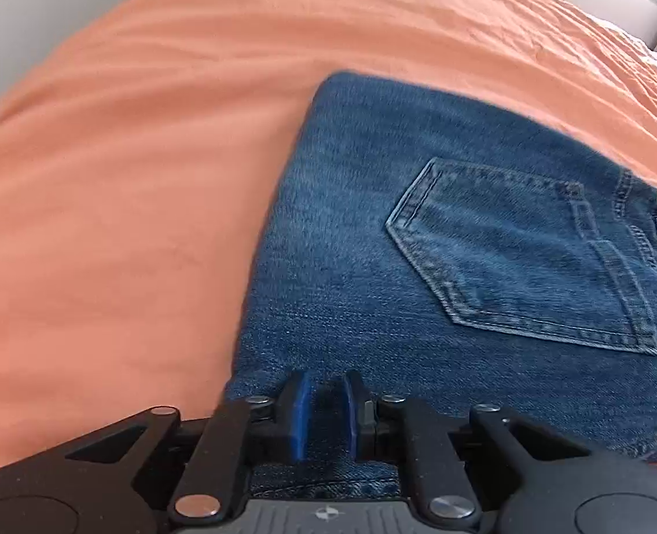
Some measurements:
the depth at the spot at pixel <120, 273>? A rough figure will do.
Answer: Roughly 7 inches.
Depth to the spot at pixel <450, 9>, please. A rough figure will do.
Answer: It's 20 inches away.
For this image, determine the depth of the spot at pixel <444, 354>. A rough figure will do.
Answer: That's 7 inches.
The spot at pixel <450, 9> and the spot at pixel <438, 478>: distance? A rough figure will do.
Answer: About 23 inches, straight-line.
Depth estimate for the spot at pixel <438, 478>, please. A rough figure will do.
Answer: Somewhere near 3 inches.
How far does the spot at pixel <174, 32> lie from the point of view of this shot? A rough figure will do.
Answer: Its depth is about 12 inches.
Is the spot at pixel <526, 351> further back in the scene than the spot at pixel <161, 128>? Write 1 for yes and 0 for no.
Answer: 0
